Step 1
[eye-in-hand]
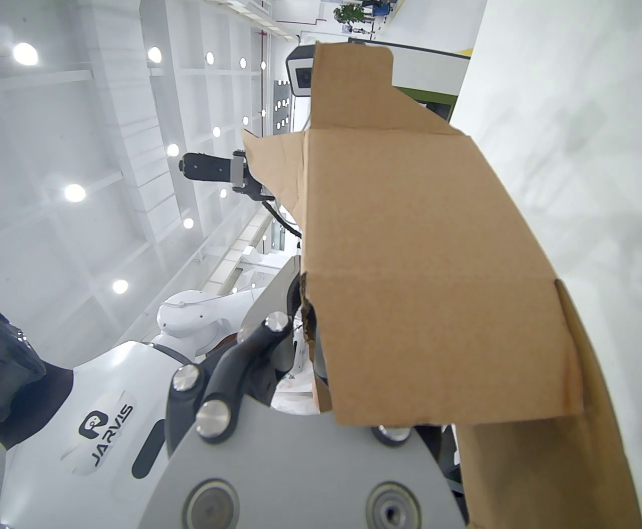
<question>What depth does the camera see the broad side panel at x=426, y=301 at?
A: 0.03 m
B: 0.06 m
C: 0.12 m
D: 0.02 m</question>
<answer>B</answer>
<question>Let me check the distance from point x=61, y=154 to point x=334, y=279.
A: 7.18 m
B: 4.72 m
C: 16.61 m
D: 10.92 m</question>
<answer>B</answer>
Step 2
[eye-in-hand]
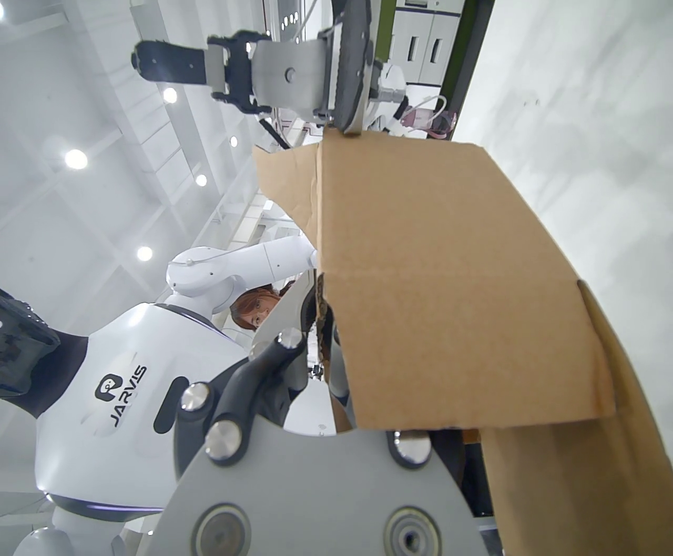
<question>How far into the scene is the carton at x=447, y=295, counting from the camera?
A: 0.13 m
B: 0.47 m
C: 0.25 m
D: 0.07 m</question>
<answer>D</answer>
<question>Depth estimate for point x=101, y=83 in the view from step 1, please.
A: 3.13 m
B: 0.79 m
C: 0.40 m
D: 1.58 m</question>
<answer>A</answer>
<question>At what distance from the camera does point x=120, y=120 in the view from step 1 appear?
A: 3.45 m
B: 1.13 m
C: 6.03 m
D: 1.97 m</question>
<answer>A</answer>
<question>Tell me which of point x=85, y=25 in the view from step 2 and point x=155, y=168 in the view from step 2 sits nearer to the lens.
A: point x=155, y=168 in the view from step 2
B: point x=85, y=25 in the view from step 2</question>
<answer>B</answer>
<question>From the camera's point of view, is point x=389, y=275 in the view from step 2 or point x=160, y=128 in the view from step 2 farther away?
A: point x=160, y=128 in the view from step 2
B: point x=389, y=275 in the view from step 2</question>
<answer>A</answer>
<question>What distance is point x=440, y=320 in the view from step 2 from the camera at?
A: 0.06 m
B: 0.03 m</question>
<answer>A</answer>
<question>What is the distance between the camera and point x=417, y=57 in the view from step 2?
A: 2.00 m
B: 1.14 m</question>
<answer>B</answer>
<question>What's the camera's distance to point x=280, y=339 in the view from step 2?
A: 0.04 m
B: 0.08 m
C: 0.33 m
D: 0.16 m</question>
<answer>B</answer>
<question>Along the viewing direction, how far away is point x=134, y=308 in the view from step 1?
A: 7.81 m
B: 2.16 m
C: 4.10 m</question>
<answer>C</answer>
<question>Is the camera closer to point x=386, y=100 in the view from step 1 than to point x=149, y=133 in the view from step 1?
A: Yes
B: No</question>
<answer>A</answer>
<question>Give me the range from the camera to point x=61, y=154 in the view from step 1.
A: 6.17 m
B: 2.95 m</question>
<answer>B</answer>
